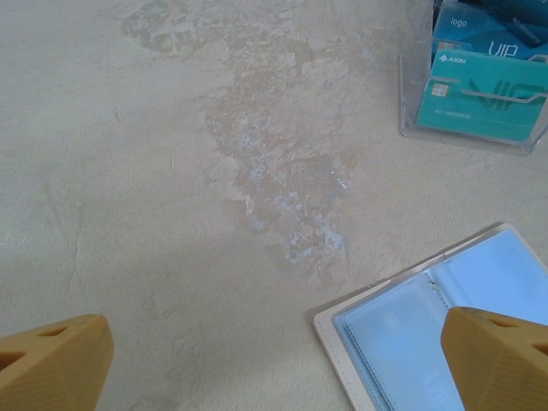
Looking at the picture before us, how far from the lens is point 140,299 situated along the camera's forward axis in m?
0.203

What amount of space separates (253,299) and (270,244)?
0.037 metres

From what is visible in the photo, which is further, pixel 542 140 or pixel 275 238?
pixel 542 140

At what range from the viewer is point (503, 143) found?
26.5 centimetres

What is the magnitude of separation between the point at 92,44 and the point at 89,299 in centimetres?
22.5

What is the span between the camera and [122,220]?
22.5 centimetres

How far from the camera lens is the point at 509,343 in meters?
0.069

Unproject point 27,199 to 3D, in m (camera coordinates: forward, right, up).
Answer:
(0.228, -0.167, 0.003)

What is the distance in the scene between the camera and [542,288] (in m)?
0.217

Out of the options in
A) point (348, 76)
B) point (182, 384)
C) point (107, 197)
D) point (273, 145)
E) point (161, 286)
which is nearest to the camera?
point (182, 384)

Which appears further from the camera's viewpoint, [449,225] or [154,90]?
[154,90]

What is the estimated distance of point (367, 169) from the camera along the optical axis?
0.252 metres

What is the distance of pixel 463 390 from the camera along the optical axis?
0.085m

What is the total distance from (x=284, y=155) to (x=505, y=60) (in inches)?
6.87

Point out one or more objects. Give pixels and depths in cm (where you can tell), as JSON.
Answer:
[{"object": "card holder", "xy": [479, 299], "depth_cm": 21.0}, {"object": "clear box", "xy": [411, 95]}]

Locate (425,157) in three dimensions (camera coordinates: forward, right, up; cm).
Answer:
(26.0, 12.1, 3.6)

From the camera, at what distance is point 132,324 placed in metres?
0.197

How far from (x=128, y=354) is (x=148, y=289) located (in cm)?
3.8
